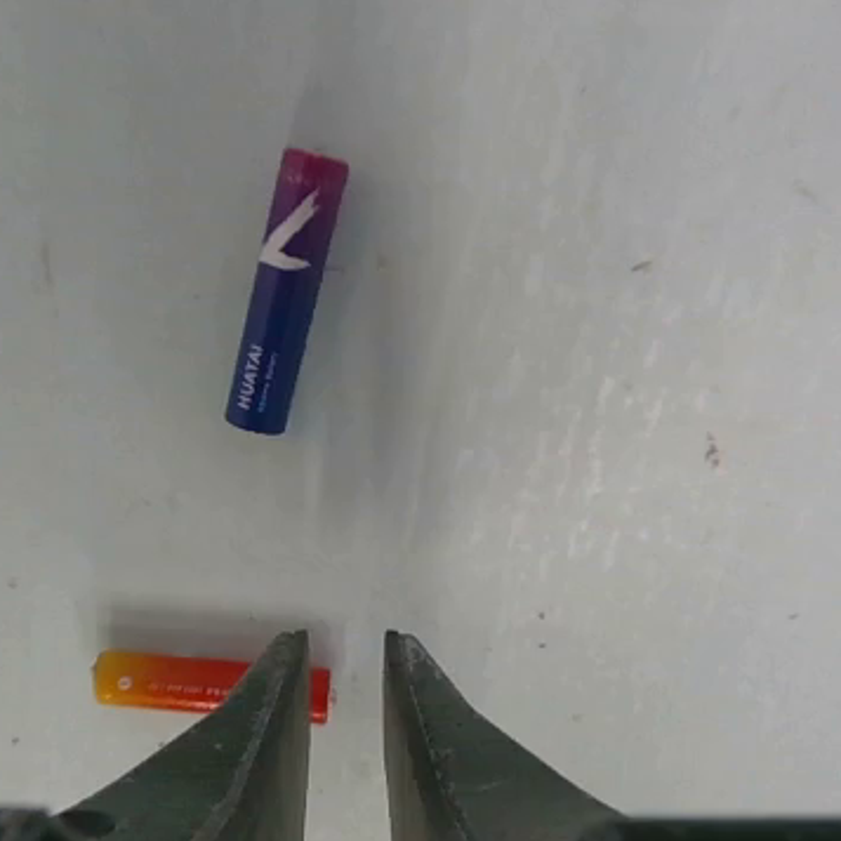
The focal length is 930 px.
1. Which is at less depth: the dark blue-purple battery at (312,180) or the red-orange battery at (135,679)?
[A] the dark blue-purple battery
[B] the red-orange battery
A
